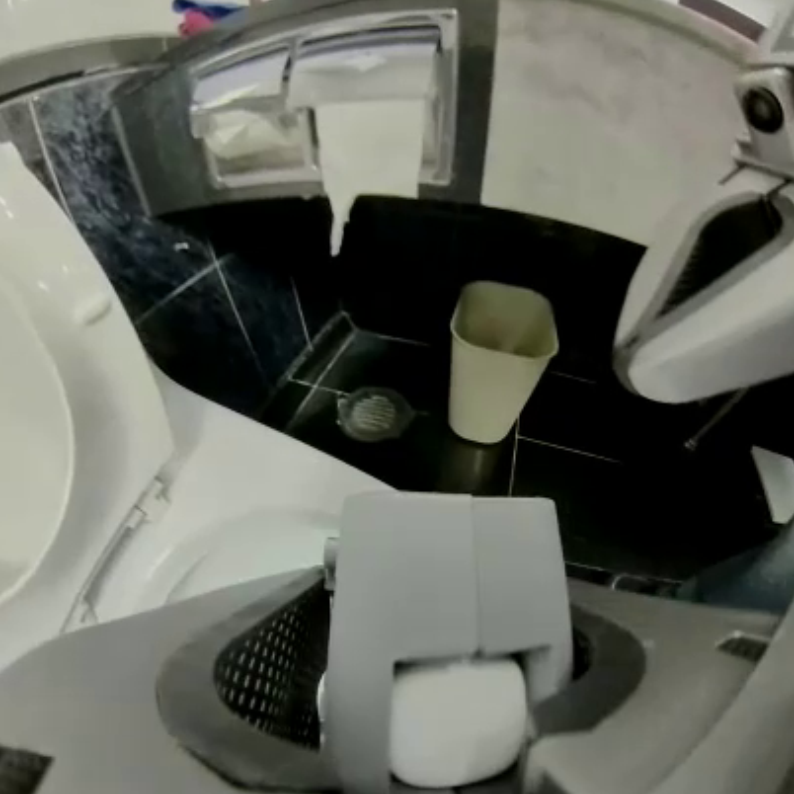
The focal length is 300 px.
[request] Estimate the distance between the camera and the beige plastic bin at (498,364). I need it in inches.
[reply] 20.2 inches
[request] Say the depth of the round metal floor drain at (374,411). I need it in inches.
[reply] 32.6 inches
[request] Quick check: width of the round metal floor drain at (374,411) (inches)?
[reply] 8.4 inches
